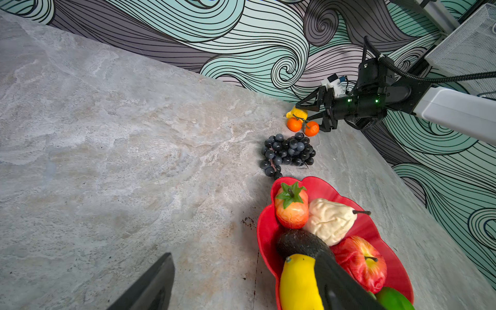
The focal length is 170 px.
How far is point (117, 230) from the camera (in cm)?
20.5
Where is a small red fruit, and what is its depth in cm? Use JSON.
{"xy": [360, 260], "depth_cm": 23.2}
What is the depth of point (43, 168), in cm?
21.4
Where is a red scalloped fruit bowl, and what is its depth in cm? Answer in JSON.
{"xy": [319, 190], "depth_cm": 33.5}
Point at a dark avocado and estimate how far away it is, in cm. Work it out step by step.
Pixel: (297, 241)
Edge pixels: (276, 243), (325, 244)
Size in pixels = sqrt((325 - 276)^2 + (244 - 243)^2) = 49 px
Physical size: about 6.6 cm
Distance = focal length * physical size / size in pixels = 170 * 6.6 / 49 = 22.9 cm
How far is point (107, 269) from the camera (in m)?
0.18
